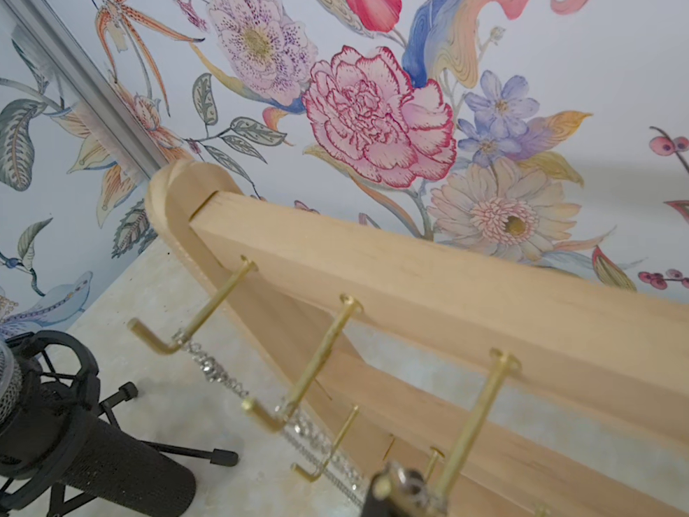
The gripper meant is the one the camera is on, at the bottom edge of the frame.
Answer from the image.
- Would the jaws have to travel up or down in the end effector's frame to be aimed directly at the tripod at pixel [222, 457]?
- down
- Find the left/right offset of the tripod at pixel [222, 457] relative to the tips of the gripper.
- 14.6 centimetres left
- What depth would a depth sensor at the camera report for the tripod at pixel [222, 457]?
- approx. 38.9 centimetres
